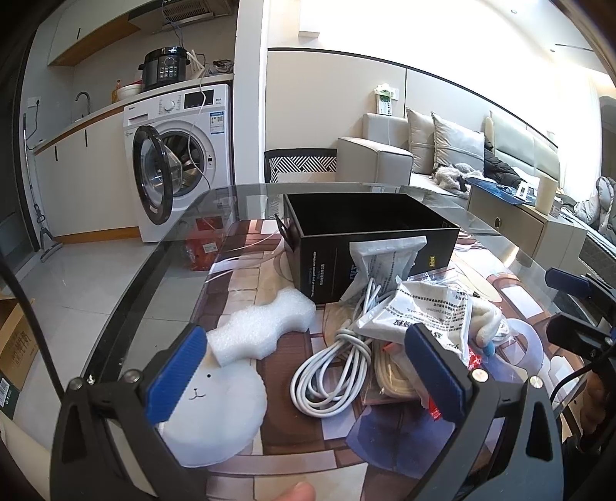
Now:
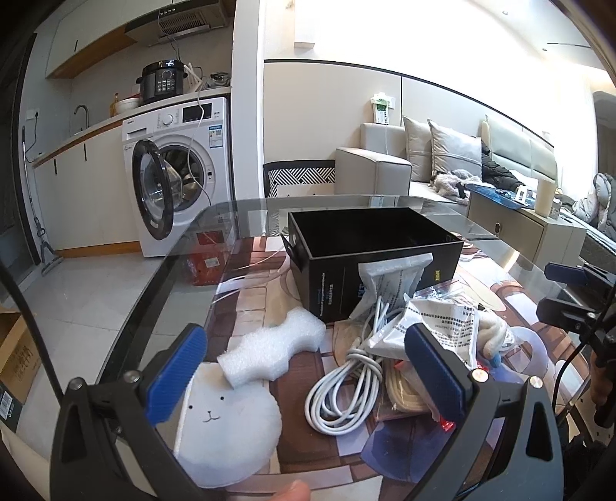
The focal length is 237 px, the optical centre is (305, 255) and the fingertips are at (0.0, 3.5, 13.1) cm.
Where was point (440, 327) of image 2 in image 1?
[431, 310]
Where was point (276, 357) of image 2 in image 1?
[264, 335]
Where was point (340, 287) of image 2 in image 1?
[332, 268]
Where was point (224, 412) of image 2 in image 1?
[210, 391]
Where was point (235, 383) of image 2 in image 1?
[223, 361]
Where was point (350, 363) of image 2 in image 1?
[338, 344]
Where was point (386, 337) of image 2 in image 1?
[375, 318]
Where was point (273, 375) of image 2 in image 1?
[261, 354]
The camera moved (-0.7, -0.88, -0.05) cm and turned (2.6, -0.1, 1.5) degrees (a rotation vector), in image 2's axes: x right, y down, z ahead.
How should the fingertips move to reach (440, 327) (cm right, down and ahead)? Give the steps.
In image 1: (431, 310)
Lens distortion: too large to triangulate
Depth ≈ 14.5 cm
Right of the camera ≈ 9.7 cm
Down from the camera ≈ 5.1 cm
Offset = (right, down, depth) - fingertips = (9.7, 5.1, 14.5) - (0.0, 3.5, 13.1) = (9.7, 1.6, 1.4) cm
Would the fingertips close on that exact spot? no
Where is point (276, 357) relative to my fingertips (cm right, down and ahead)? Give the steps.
In image 1: (264, 335)
Lens distortion: small
Without the rotation = (264, 335) rotated by (-2.6, 0.1, -1.5) degrees = (266, 348)
Disparity in x = 266 - 276 = -10 px
Pixels from centre = 266 - 305 = -39 px
Depth = (focal length × move right - pixels from centre × move ahead) / disparity = (237 × (-0.7) - (-39) × (-0.05)) / (-10) = (-165.9 - 1.95) / (-10) = -167.85 / (-10) = 16.8 cm
Right of the camera ≈ -2.3 cm
Down from the camera ≈ 7.8 cm
Offset = (right, down, depth) - fingertips = (-2.3, 7.8, 16.8) - (0.0, 3.5, 13.1) = (-2.3, 4.3, 3.7) cm
Would the fingertips close on that exact spot? no
